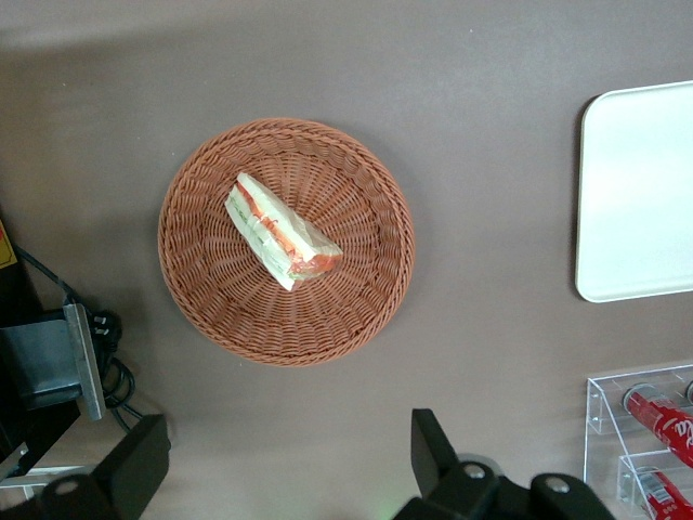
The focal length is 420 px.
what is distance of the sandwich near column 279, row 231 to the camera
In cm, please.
It's 42.5 centimetres away.

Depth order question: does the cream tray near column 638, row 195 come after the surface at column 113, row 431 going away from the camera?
No.

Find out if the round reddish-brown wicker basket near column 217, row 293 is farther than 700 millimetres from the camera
No.

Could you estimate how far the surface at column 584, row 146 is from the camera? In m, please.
0.502 metres or so.

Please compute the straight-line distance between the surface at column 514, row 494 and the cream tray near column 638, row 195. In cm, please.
It's about 54.9 centimetres.

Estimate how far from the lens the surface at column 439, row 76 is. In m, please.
Looks like 0.481 metres.

